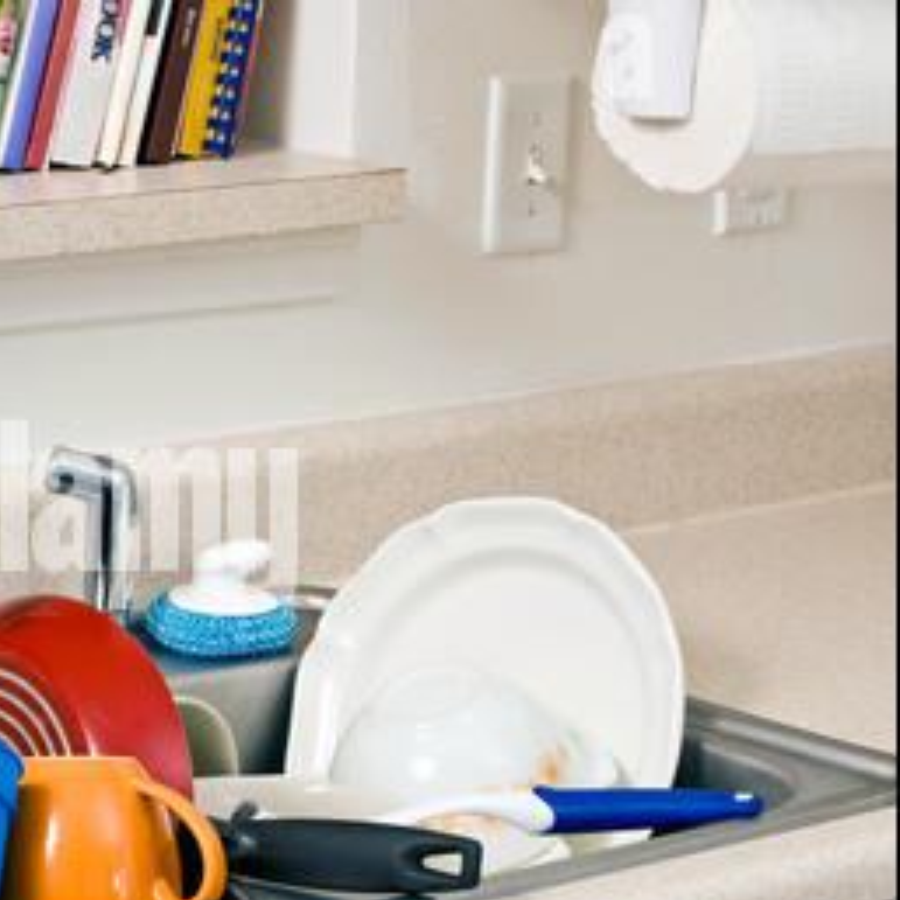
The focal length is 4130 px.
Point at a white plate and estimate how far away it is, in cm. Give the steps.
Position in the image: (506, 628)
Edges: (323, 621), (677, 642)
Apparent size = √((677 - 323)² + (642 - 621)²) = 355 px
Real size ≈ 24.6 cm
Distance from the camera = focal length × real size / apparent size = 4130 × 24.6 / 355 = 286.2 cm
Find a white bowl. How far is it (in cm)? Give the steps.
Position in the image: (460, 740)
Edges: (341, 740), (618, 768)
Apparent size = √((618 - 341)² + (768 - 740)²) = 278 px
Real size ≈ 18.1 cm
Distance from the camera = focal length × real size / apparent size = 4130 × 18.1 / 278 = 268.9 cm
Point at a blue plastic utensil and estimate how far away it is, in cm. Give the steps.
Position in the image: (593, 810)
Edges: (383, 817), (761, 807)
Apparent size = √((761 - 383)² + (817 - 807)²) = 378 px
Real size ≈ 23.2 cm
Distance from the camera = focal length × real size / apparent size = 4130 × 23.2 / 378 = 253.5 cm
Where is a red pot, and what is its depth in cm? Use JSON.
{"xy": [47, 688], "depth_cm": 256.0}
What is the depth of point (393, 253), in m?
3.152
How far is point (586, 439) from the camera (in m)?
3.259
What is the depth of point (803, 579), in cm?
320.7
